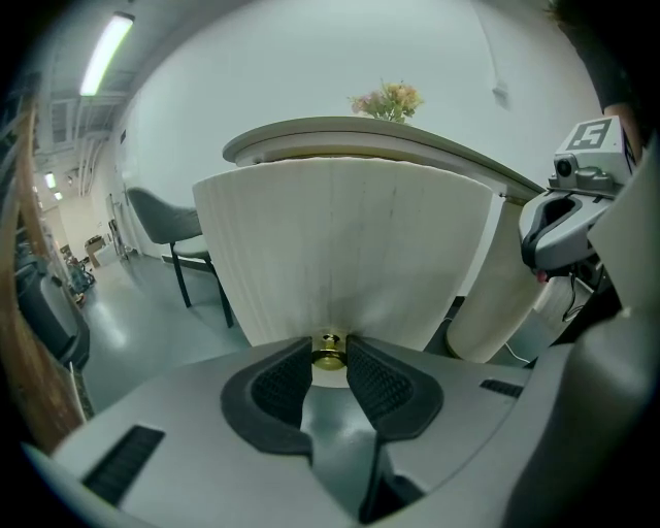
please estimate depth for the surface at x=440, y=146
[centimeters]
roughly 15.1 cm
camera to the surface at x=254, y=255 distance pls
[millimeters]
roughly 98 mm
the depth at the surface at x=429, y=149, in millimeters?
roughly 156 mm
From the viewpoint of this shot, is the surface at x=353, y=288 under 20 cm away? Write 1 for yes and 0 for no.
1
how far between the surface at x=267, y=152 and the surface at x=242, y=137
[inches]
roughly 1.5 in
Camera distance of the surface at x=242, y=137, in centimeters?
roughly 15.4 cm
